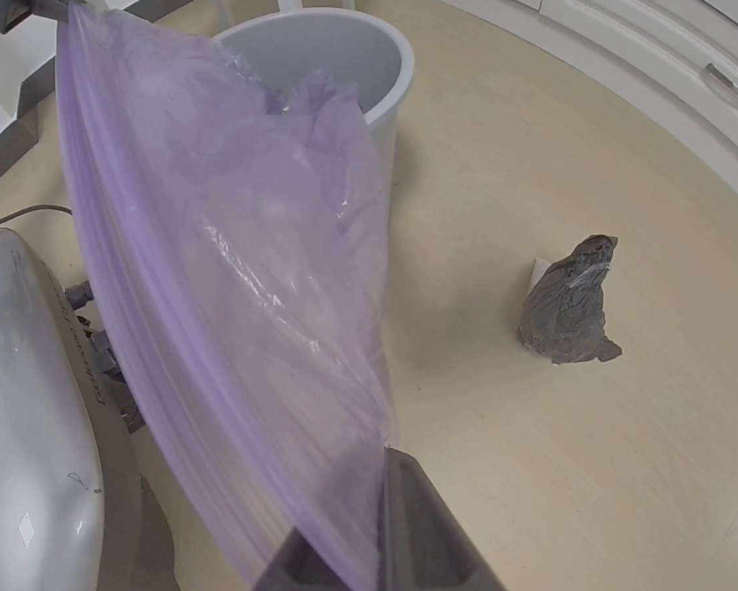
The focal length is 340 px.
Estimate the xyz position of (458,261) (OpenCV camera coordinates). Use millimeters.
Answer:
(117, -44, 435)

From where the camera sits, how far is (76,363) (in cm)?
20.2

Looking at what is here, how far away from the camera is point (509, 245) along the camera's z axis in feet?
1.434

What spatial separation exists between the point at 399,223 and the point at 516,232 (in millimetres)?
163

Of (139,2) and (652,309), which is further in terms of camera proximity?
(139,2)

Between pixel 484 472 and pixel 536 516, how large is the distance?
80 millimetres

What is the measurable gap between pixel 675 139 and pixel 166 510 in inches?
40.89

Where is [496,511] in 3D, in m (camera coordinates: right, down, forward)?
(0.136, 0.234, 0.323)

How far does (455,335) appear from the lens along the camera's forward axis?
0.399 m

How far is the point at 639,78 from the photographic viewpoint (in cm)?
48.0

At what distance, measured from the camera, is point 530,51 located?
60.9 centimetres

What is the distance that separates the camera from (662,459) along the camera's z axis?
0.319 m

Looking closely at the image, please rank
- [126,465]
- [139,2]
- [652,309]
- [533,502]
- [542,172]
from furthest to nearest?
[139,2] → [542,172] → [652,309] → [533,502] → [126,465]

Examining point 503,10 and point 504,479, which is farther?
point 503,10

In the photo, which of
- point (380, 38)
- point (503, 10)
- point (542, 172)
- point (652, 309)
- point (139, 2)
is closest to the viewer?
point (380, 38)

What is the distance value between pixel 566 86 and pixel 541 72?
0.200 ft

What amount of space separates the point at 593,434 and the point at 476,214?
1.052ft

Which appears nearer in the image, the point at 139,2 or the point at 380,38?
the point at 380,38

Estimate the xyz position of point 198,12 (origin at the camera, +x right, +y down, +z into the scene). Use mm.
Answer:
(-542, -880, 802)

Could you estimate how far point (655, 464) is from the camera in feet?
1.043

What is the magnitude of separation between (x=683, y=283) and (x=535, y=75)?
19.16 inches

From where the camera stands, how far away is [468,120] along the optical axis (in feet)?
1.739

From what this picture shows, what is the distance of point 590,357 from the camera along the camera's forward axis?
30.0 centimetres
